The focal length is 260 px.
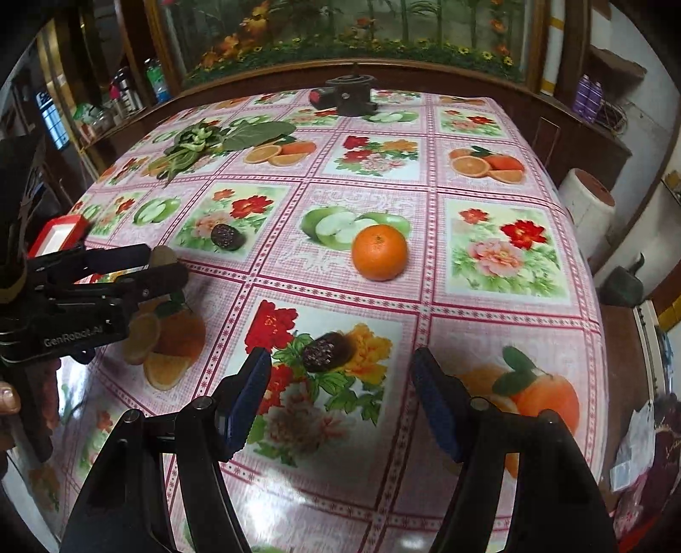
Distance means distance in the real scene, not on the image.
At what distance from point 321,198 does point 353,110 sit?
214 mm

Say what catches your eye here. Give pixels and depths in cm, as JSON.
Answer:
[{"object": "dark date", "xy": [326, 351], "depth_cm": 13.3}, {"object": "orange", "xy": [379, 252], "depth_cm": 15.1}]

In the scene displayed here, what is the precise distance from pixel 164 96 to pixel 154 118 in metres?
0.139

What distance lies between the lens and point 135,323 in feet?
0.554

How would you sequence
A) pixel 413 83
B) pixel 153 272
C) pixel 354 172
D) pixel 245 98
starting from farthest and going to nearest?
1. pixel 413 83
2. pixel 245 98
3. pixel 354 172
4. pixel 153 272

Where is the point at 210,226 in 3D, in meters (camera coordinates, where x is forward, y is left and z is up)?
(0.220, 0.120, 0.054)

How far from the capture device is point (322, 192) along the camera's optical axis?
23.2 cm

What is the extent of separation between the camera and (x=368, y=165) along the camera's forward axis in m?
0.250

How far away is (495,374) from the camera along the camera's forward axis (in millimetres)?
121

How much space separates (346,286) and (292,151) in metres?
0.206

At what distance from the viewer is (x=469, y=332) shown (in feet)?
0.456

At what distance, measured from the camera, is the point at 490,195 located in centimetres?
20.0

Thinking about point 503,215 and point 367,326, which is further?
point 503,215

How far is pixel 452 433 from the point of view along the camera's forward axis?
2.60 inches

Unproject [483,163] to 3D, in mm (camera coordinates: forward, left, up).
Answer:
(229, -156, 129)

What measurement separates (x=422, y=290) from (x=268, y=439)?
0.129 m

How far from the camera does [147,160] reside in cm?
36.7
